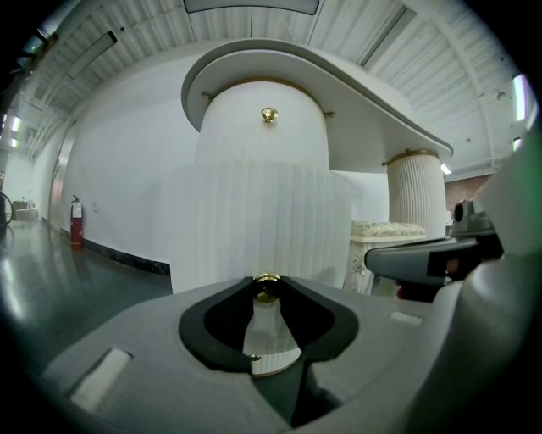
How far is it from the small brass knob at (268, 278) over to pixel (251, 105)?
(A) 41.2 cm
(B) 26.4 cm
B
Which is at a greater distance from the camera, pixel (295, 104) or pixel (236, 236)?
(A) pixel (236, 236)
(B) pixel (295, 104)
B
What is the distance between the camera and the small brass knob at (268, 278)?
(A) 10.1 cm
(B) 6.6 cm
A
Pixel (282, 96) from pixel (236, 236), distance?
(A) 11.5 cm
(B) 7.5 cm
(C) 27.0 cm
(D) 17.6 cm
C
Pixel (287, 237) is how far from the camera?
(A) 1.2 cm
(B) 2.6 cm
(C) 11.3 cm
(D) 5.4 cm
C
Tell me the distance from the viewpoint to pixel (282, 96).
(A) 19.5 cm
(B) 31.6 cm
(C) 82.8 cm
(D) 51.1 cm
A
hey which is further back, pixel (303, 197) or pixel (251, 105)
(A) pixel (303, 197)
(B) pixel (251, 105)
B
